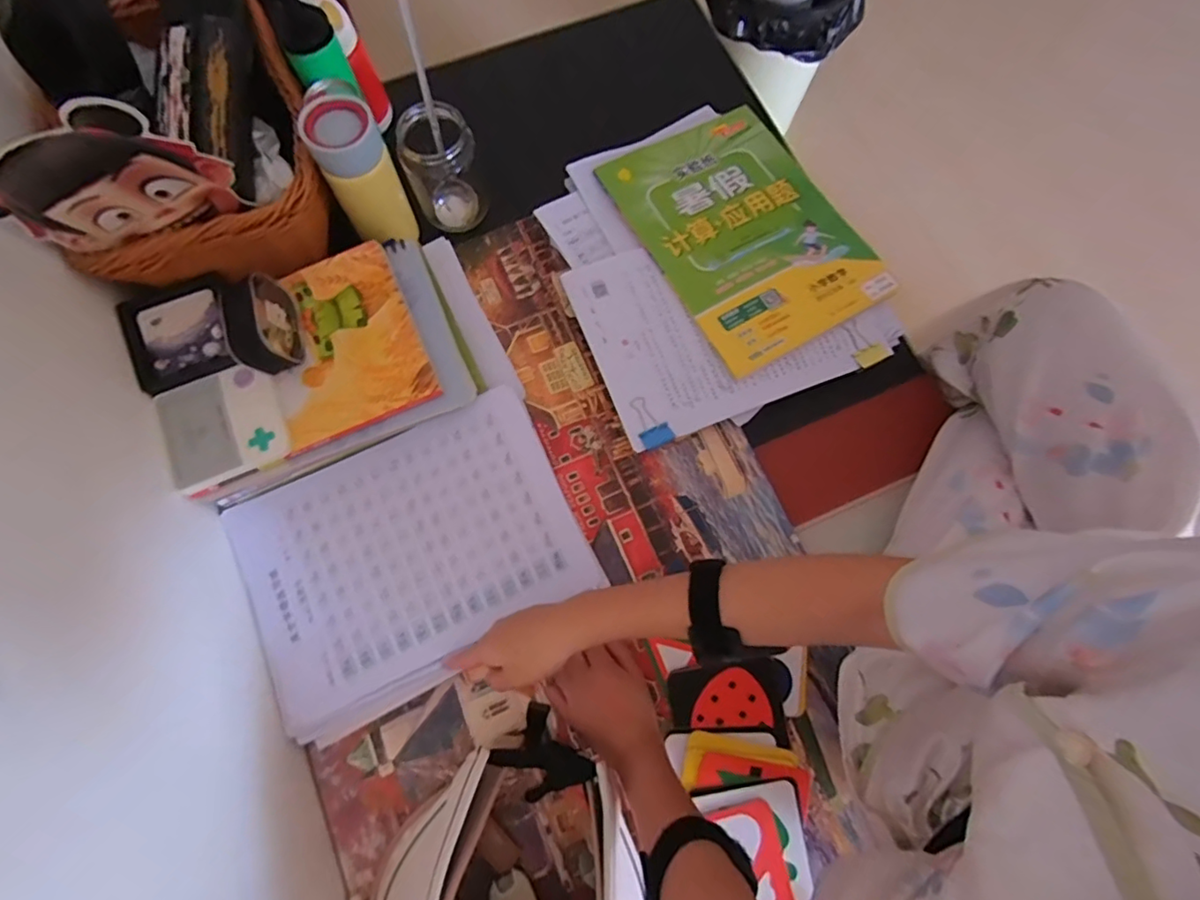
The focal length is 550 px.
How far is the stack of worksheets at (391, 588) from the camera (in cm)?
52.9
